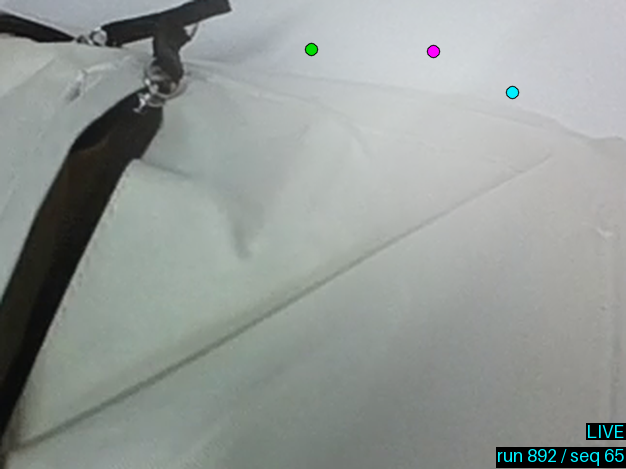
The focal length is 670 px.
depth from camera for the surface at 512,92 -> Approximately 34.3 centimeters.
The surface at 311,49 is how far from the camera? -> Approximately 34.0 centimeters.
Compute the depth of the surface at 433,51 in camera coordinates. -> Approximately 34.6 centimeters.
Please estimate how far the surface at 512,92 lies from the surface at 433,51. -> Approximately 4.7 centimeters.
